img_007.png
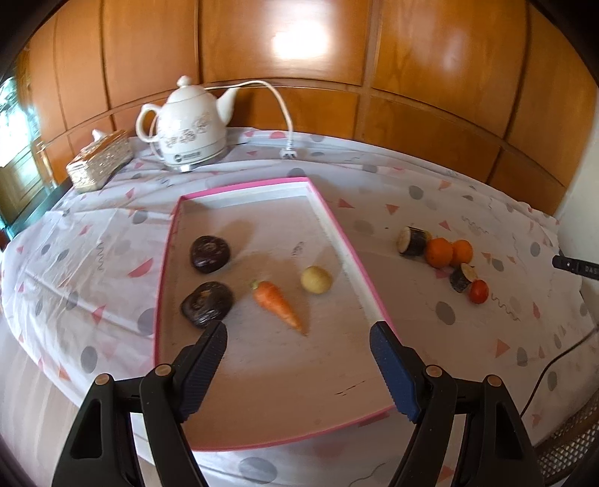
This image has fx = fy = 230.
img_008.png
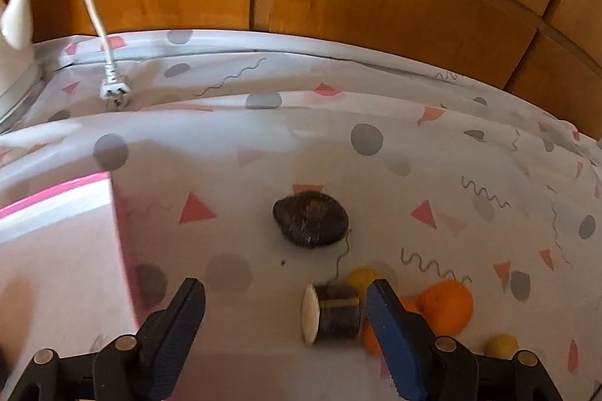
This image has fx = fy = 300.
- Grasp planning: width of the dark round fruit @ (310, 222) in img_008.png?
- about 4.5 centimeters
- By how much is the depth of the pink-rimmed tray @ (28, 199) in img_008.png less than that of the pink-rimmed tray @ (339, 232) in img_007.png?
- 8.3 centimeters
